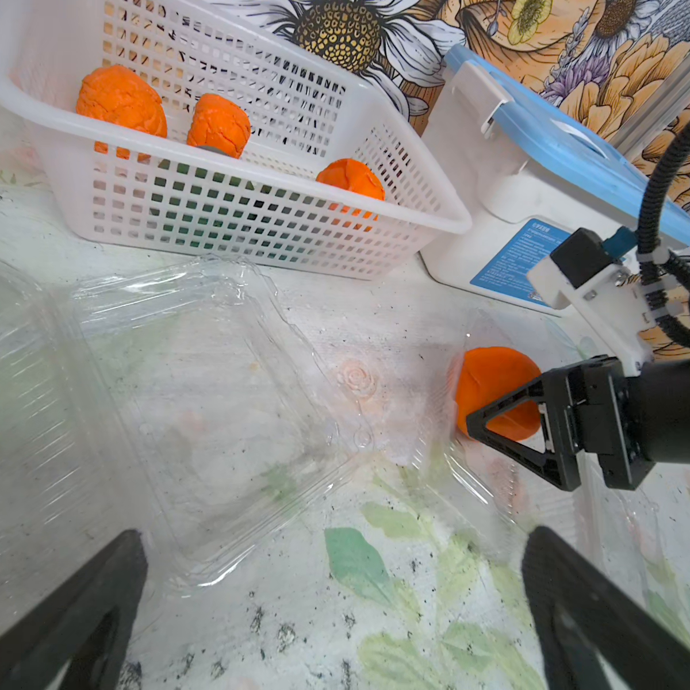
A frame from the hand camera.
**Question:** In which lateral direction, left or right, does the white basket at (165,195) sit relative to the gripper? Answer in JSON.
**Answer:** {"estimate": "left"}

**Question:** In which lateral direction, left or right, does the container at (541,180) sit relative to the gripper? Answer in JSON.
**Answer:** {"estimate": "right"}

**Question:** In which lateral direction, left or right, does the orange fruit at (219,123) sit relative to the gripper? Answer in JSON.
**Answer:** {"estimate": "left"}

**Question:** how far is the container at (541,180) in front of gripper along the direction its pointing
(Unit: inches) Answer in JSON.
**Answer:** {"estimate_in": 12.7}

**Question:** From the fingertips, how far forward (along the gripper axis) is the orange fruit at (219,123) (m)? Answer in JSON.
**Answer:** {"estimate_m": 0.317}

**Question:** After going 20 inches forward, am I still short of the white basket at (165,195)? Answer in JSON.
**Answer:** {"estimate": false}

